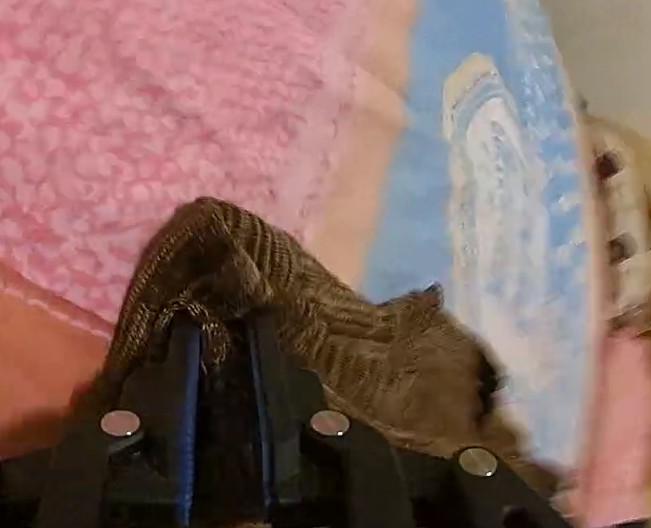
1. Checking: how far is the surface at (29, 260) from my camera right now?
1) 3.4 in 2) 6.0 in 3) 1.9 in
1
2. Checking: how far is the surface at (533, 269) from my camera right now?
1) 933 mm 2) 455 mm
2
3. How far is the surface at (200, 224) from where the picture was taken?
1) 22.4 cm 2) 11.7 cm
2
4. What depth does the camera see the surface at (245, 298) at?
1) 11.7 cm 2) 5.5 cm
1
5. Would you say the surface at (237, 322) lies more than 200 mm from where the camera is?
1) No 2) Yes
1
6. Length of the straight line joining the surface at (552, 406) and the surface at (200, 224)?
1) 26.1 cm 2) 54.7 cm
2
